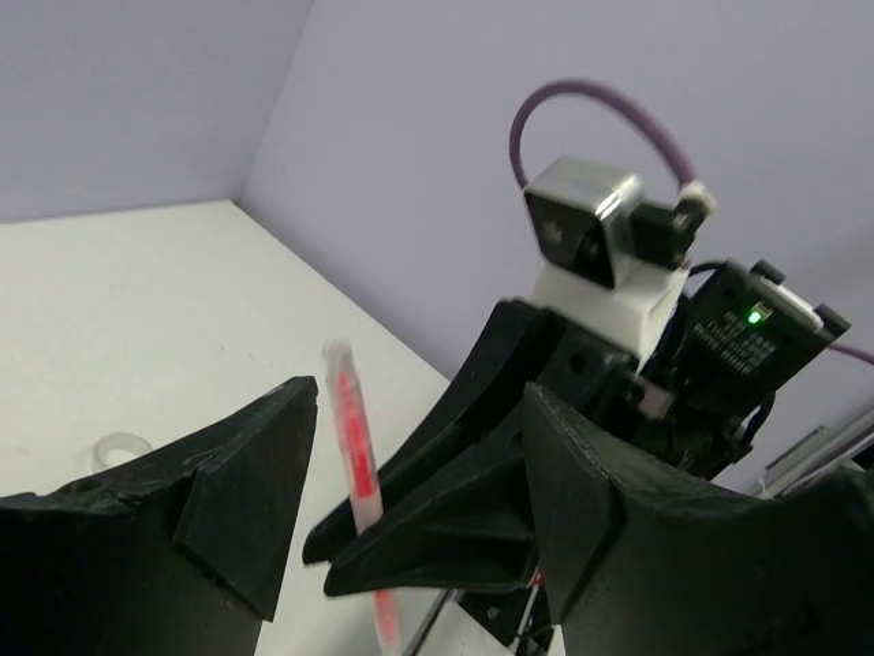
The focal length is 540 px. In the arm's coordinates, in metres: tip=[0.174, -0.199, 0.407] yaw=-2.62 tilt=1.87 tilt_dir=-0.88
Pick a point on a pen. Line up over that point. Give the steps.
Pen: at (353, 451)
Going straight down, the gripper lands at: (361, 472)
Offset right in the picture ~ -0.005 m
Offset up in the picture ~ -0.001 m
Picture right, in the arm's axes = (cos(yaw), sin(yaw)) = (cos(-2.62), sin(-2.62)) = (-0.867, -0.498)
Picture up, in the arm's axes = (-sin(yaw), cos(yaw)) = (0.498, -0.867)
Move = offset right * picture right + offset up * picture up = -0.005 * (-0.867, -0.498) + (-0.001) * (0.498, -0.867) = (0.004, 0.003) m
New position = tip + move = (0.174, -0.199) + (0.004, 0.003) = (0.178, -0.196) m
Distance to move = sqrt(0.004**2 + 0.003**2) = 0.005 m
Already lined up (within 0.02 m)? 0.005 < 0.02, so yes
